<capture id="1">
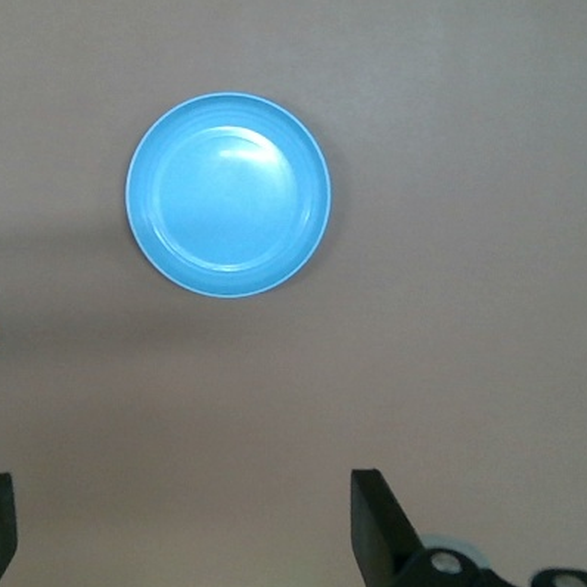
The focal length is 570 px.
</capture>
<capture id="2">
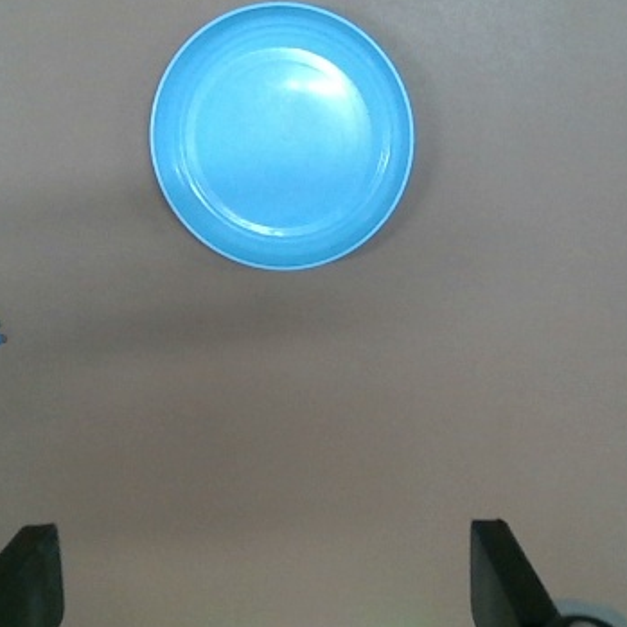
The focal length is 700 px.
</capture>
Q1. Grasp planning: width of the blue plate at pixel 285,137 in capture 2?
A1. 19.8 centimetres wide.

